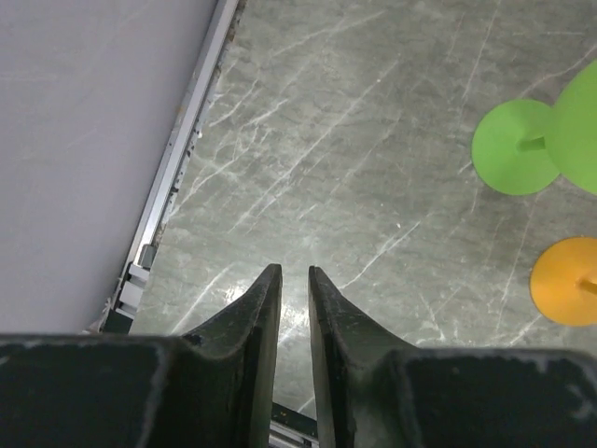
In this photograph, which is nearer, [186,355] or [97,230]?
[186,355]

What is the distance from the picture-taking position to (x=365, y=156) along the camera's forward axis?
0.300 m

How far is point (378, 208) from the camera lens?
0.304m

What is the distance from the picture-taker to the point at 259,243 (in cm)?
31.7

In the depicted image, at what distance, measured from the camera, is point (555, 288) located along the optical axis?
0.297 m

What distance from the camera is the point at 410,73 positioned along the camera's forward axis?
29.0 cm

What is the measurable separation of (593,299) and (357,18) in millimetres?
297

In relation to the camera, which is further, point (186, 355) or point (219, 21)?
point (219, 21)

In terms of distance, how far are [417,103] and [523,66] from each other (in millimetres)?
85

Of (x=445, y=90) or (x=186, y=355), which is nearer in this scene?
(x=186, y=355)

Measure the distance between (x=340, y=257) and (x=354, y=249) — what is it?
1.4 cm

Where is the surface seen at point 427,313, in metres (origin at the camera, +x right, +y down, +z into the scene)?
(0.111, 0.074, 0.311)

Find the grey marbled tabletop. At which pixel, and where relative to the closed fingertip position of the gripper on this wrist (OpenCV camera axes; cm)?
(373,140), offset (6.1, -8.9, 14.9)

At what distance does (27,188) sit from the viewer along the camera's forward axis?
0.208 meters

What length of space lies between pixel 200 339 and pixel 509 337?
0.313 meters

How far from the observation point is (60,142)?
216 millimetres

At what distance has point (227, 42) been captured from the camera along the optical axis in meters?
0.305

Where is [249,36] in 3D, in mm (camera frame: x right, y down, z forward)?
(-39, -156, 298)
